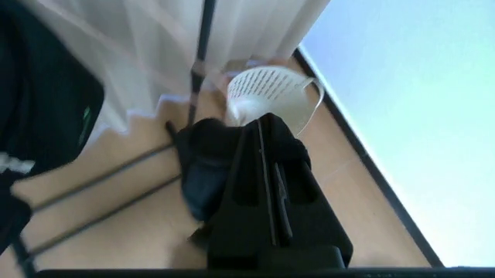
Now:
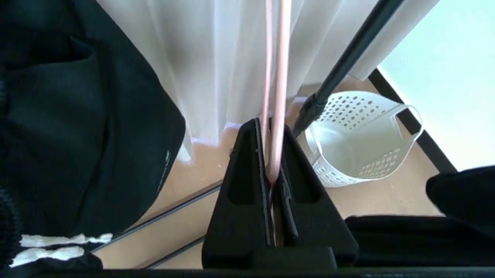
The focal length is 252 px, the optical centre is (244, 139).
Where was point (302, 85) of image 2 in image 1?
[230, 60]
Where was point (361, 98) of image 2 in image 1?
[278, 73]
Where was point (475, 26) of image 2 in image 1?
[363, 15]
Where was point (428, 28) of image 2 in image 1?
[333, 14]
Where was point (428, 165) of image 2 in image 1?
[337, 131]
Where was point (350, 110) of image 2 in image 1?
[271, 84]
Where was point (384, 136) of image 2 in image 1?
[298, 106]
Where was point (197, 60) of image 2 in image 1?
[118, 33]
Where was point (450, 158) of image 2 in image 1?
[351, 125]
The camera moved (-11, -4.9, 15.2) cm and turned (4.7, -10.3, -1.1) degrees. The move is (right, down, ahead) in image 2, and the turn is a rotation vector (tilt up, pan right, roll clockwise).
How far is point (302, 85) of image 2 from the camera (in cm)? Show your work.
In image 1: (230, 60)
Lens distortion: small
Without the rotation = (230, 60) rotated by (-4.7, 10.3, 1.1) degrees = (277, 82)
Disparity in x = 277 - 302 = -25 px
Pixels from centre = 277 - 244 = 33 px
Depth = (focal length * move right - pixels from centre * move ahead) / disparity = (252 * (-11) - 33 * 15.2) / (-25) = (-2772 - 501.6) / (-25) = -3273.6 / (-25) = 130.9 cm
